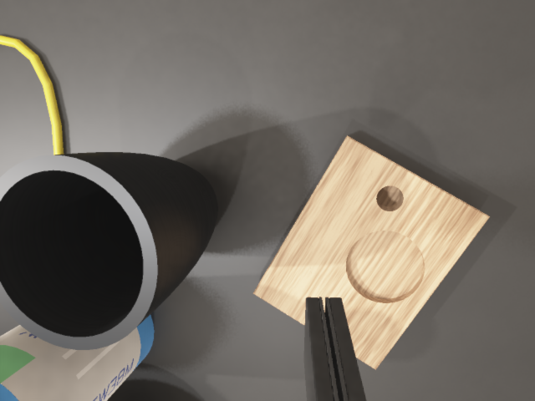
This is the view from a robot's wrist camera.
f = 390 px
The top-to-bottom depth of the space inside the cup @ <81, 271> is 3.1 inches.
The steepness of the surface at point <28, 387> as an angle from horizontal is 90°.
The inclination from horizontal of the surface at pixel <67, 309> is 89°.
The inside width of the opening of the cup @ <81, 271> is 2.2 inches.
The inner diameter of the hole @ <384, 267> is 1.4 inches.
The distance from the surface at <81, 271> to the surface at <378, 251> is 5.1 inches.
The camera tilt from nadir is 15°.
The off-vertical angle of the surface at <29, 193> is 0°.
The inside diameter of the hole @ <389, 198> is 0.5 inches.
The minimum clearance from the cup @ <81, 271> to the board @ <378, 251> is 1.2 inches.
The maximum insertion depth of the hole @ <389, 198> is 0.5 inches.
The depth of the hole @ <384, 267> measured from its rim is 0.2 inches.
